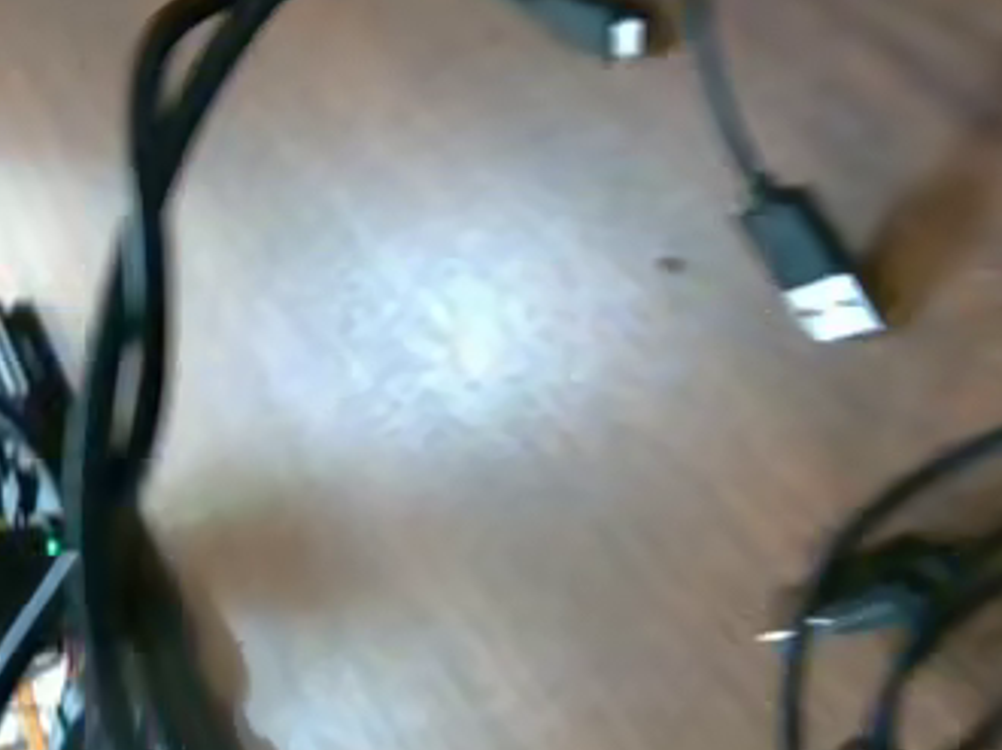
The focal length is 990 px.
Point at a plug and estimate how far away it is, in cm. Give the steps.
Location: (790, 229)
Opposite edges: (767, 183), (848, 340)
Size in the image = √((848 − 767)² + (340 − 183)²) = 177 px
Actual size ≈ 3.3 cm
Depth = focal length × actual size ÷ size in the image = 990 × 3.3 ÷ 177 = 18.5 cm
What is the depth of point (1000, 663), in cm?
16.3
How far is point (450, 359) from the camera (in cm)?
27.6
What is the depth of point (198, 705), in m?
0.43
